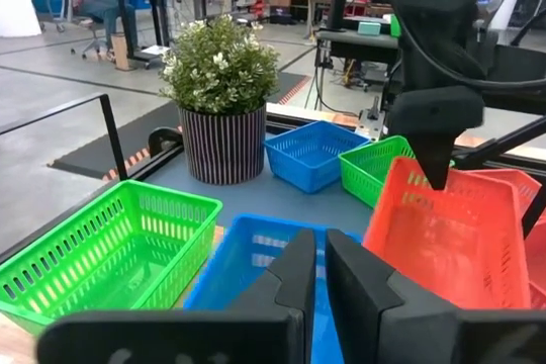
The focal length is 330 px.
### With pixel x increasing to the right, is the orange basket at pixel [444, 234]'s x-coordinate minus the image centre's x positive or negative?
positive

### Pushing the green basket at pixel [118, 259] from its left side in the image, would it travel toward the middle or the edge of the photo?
the middle

